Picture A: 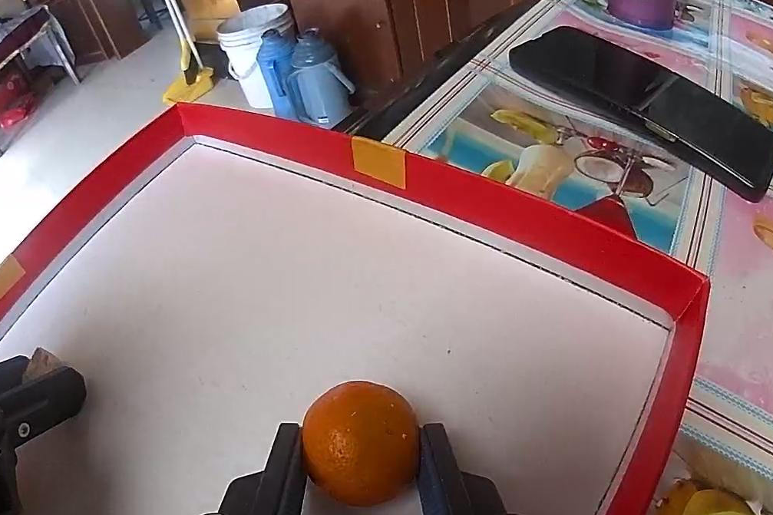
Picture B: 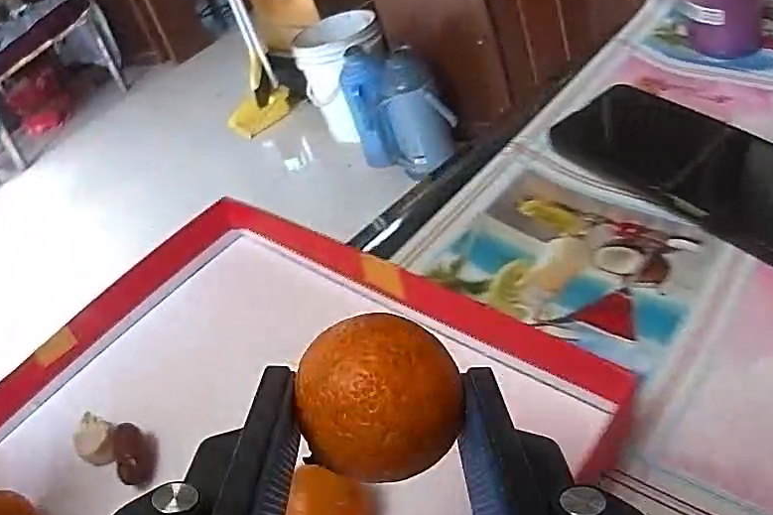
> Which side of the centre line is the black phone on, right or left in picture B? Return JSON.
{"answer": "right"}
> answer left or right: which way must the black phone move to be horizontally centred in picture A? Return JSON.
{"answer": "left"}
